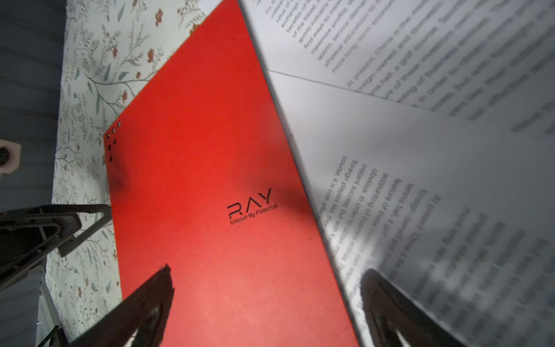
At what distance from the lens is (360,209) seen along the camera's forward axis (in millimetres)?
107

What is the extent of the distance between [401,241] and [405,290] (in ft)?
0.07

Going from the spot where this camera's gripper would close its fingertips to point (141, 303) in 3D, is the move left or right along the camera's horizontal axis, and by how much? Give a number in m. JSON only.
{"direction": "left", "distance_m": 0.044}

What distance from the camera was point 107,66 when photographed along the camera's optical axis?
298 millimetres

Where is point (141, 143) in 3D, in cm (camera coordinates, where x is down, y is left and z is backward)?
(-2.6, 13.7, -21.1)

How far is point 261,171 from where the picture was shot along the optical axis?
13.5 centimetres

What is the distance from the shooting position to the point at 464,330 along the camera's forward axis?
84 millimetres

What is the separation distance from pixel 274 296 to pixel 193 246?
80 millimetres

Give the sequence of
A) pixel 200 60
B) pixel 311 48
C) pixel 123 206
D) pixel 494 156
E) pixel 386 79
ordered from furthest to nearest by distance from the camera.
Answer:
pixel 123 206 → pixel 200 60 → pixel 311 48 → pixel 386 79 → pixel 494 156

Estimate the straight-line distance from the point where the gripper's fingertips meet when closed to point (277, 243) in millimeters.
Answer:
35

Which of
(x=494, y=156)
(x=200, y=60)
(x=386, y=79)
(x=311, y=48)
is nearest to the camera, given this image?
(x=494, y=156)

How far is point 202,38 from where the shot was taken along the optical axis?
0.17 m

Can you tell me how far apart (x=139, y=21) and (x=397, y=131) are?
1.025ft

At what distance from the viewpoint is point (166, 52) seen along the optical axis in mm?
211

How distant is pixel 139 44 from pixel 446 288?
1.145 ft

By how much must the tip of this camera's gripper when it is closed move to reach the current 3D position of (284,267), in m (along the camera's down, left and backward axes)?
(0.009, -0.011, -0.031)

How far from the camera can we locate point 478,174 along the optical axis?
82 mm

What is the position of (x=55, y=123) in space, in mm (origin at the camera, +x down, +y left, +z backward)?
(-107, 526, -480)

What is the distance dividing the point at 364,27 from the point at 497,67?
6.0cm

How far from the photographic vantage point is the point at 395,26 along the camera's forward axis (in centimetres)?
9.9

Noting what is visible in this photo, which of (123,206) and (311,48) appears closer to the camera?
(311,48)

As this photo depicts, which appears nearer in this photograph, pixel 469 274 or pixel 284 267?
pixel 469 274

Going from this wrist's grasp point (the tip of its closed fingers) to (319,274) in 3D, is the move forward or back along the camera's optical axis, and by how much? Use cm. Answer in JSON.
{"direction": "forward", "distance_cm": 2.0}

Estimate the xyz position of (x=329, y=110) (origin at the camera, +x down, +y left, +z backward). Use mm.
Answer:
(-33, -37, -117)

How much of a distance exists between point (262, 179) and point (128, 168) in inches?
7.05

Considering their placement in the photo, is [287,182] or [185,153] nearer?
[287,182]

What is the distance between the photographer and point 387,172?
0.329 ft
